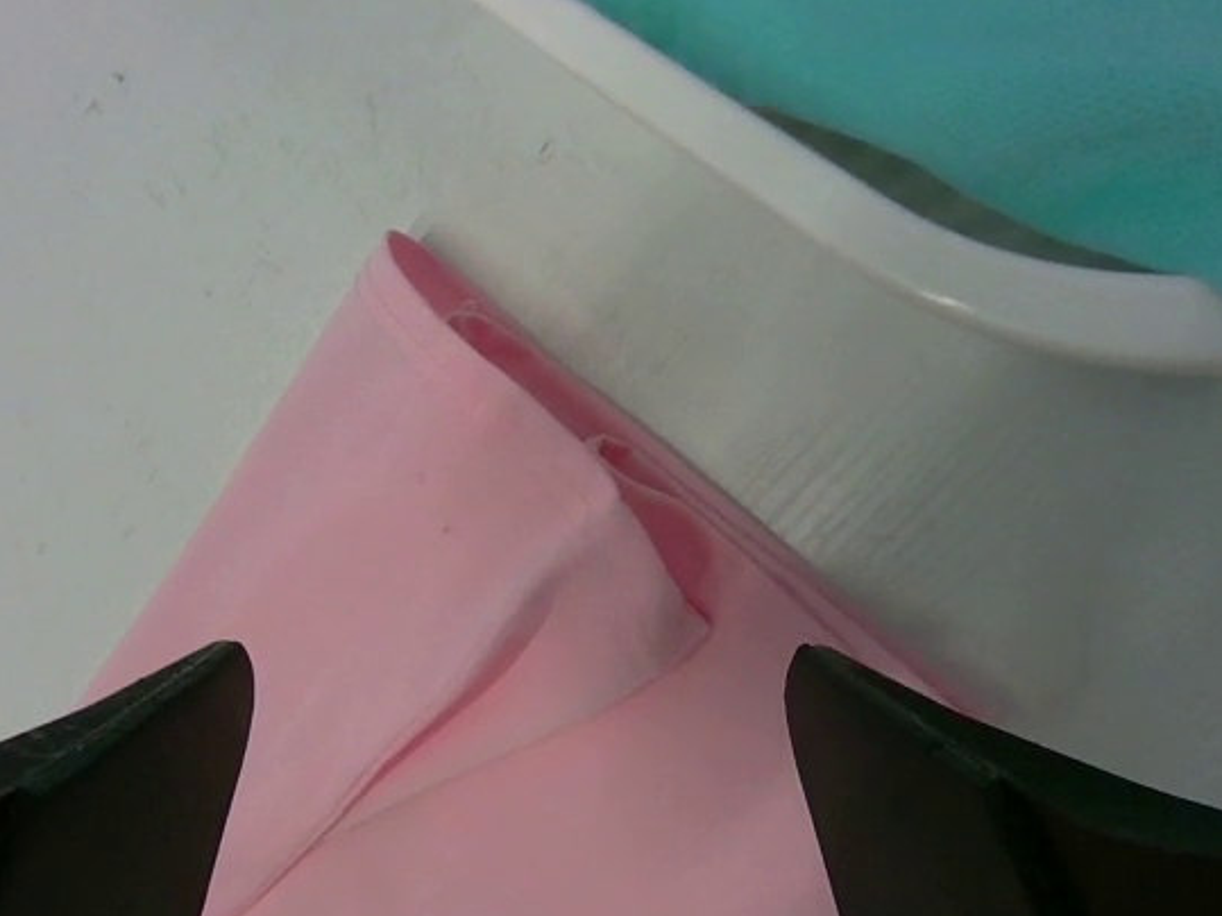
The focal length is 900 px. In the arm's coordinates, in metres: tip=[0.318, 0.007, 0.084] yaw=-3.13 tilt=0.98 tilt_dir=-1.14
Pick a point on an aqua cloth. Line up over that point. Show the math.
Aqua cloth: pixel (1091, 116)
Going straight down, the gripper lands at: (677, 614)
Error right in the picture ≈ 0.084 m
Error up in the picture ≈ 0.075 m
Picture right, in the arm's axes = (cos(yaw), sin(yaw)) = (cos(-3.13), sin(-3.13)) = (-1.000, -0.012)
Picture up, in the arm's axes = (-sin(yaw), cos(yaw)) = (0.012, -1.000)
Move = error right × picture right + error up × picture up = 0.084 × (-1.000, -0.012) + 0.075 × (0.012, -1.000) = (-0.083, -0.076) m
Target = tip + move = (0.318, 0.007) + (-0.083, -0.076) = (0.235, -0.069) m
Distance to move = √((-0.083)² + (-0.076)²) = 0.113 m
Lined up to begin with (within 0.02 m)? 0.113 ≥ 0.02, so no
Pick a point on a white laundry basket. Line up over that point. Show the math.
White laundry basket: pixel (1130, 320)
Going straight down, the gripper lands at: (677, 614)
Error right in the picture ≈ 0.088 m
Error up in the picture ≈ 0.046 m
Picture right, in the arm's axes = (cos(yaw), sin(yaw)) = (cos(-3.13), sin(-3.13)) = (-1.000, -0.012)
Picture up, in the arm's axes = (-sin(yaw), cos(yaw)) = (0.012, -1.000)
Move = error right × picture right + error up × picture up = 0.088 × (-1.000, -0.012) + 0.046 × (0.012, -1.000) = (-0.087, -0.047) m
Target = tip + move = (0.318, 0.007) + (-0.087, -0.047) = (0.231, -0.040) m
Distance to move = √((-0.087)² + (-0.047)²) = 0.099 m
Lined up to begin with (within 0.02 m)? 0.099 ≥ 0.02, so no
